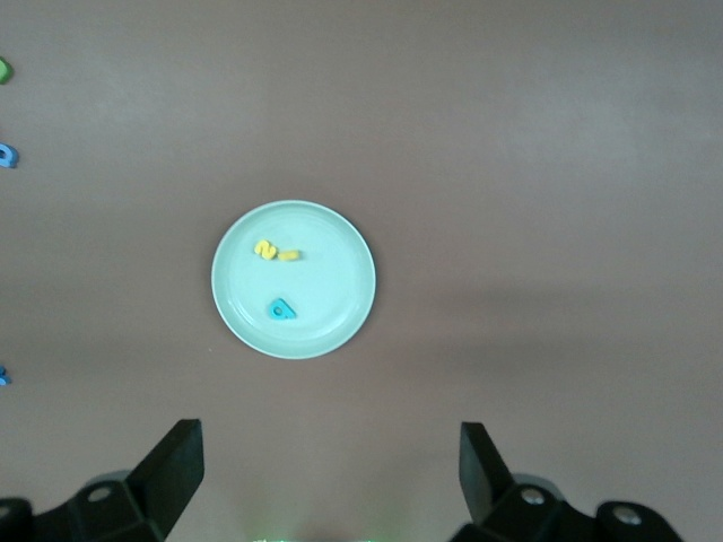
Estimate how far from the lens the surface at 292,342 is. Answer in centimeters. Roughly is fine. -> 56
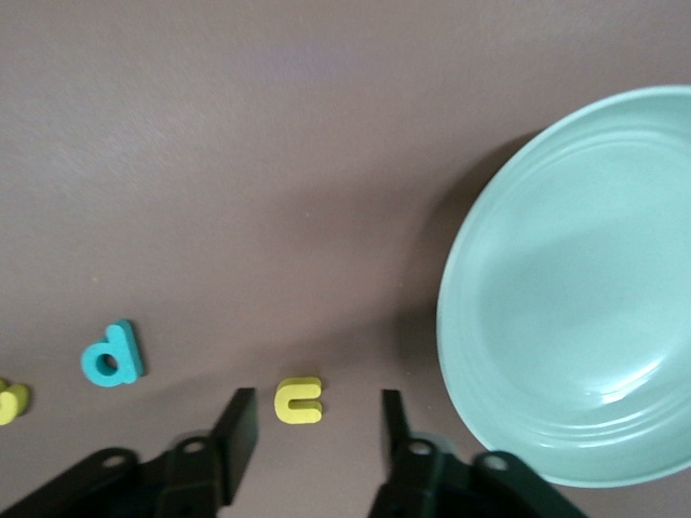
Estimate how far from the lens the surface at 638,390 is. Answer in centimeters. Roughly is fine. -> 23
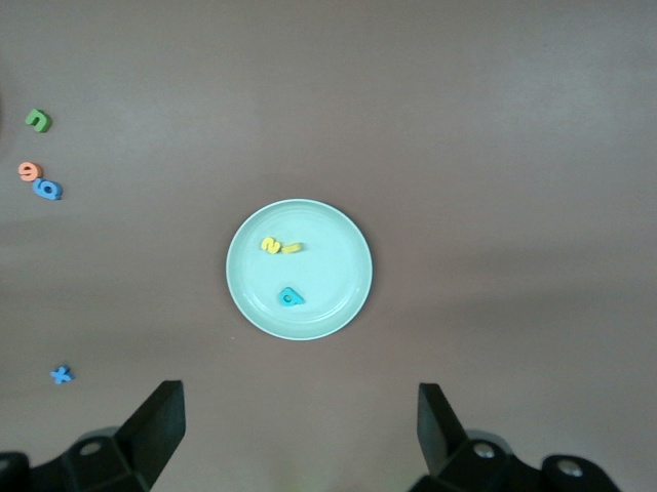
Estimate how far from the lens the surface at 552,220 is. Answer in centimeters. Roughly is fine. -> 55
